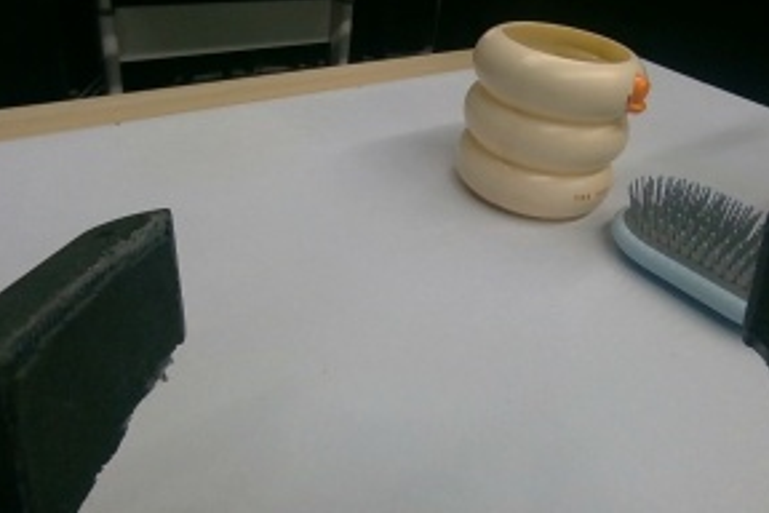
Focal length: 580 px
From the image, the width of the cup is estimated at 9.8 cm.
